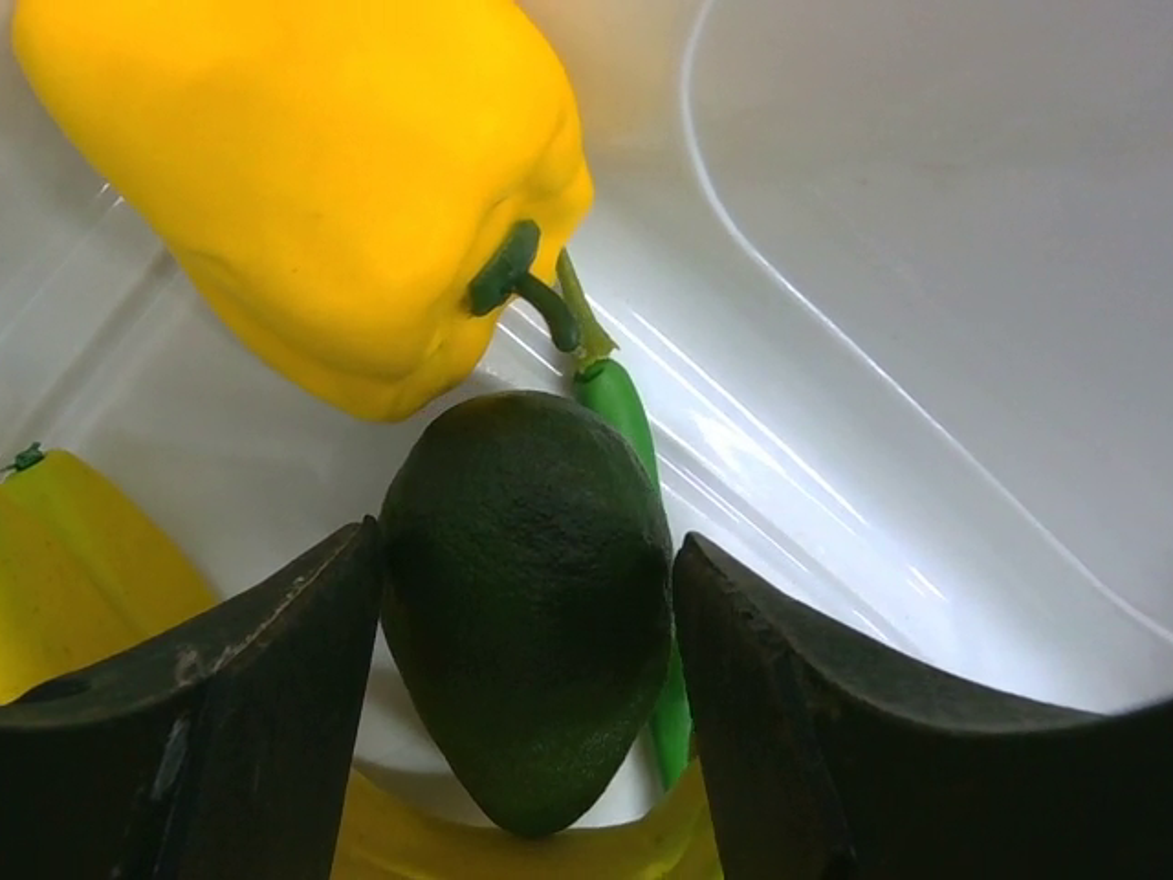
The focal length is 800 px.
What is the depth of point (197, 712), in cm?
7.2
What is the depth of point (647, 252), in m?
0.181
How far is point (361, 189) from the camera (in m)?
0.113
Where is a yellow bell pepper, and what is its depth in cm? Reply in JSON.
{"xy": [334, 138], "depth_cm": 11.3}
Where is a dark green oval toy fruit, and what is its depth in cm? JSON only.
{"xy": [523, 523], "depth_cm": 13.2}
